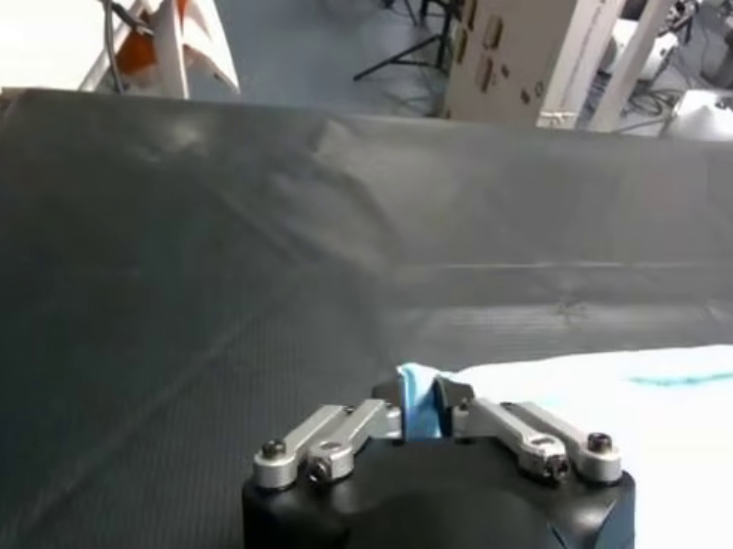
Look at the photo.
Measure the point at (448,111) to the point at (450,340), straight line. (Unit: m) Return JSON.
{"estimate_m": 1.725}

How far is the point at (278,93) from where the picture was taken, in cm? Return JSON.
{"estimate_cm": 201.3}

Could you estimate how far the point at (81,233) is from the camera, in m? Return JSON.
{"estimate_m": 0.275}

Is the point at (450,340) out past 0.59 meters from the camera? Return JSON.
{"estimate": false}

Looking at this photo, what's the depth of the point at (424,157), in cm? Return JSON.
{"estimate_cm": 36.2}

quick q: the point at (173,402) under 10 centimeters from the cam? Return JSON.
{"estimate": false}

